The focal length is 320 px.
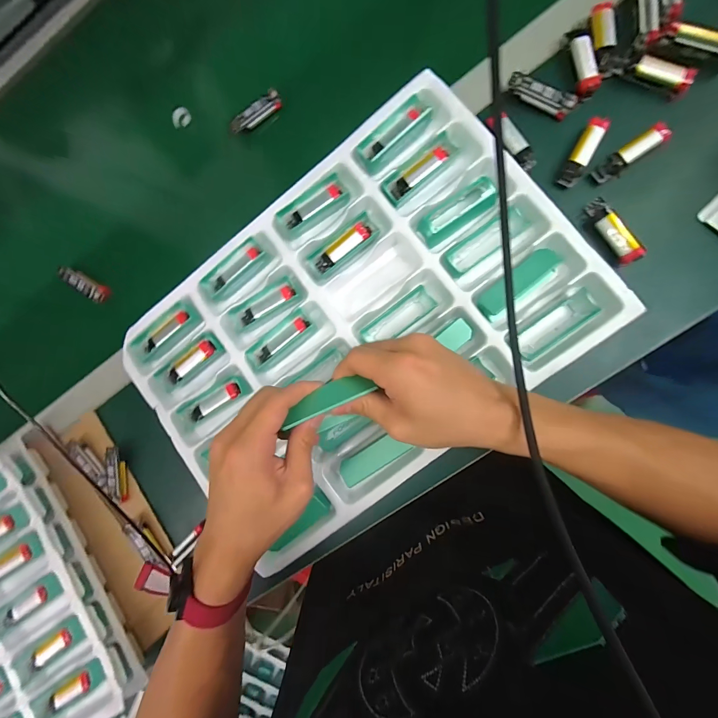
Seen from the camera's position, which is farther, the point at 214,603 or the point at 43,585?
the point at 43,585

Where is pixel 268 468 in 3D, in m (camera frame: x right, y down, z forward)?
(-0.059, 0.071, 0.207)

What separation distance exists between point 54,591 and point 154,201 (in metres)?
0.83

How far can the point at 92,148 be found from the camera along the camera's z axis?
2.216 ft

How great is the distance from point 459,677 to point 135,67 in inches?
41.19

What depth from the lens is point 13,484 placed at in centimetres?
34.9

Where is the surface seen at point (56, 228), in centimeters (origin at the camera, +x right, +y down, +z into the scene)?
(-63.6, -27.5, 67.1)

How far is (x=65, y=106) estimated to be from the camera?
60.4cm

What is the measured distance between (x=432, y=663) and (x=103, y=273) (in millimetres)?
985

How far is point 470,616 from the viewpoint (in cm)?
19.8

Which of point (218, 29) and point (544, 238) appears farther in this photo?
point (218, 29)

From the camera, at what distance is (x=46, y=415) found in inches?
16.01

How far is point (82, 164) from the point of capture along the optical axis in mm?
674

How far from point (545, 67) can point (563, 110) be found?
60 mm

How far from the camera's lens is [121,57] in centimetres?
63.7

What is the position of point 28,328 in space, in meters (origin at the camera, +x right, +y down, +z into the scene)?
(-0.694, -0.065, 0.671)

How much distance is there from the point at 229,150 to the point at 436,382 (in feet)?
3.19

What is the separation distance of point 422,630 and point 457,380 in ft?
0.54

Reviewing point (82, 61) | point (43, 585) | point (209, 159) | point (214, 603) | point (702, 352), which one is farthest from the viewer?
point (209, 159)

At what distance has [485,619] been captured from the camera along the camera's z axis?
192 millimetres

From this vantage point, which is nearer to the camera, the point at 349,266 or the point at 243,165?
the point at 349,266

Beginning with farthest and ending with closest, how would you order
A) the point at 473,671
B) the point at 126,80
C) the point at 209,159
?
the point at 209,159 → the point at 126,80 → the point at 473,671

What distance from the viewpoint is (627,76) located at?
305 millimetres
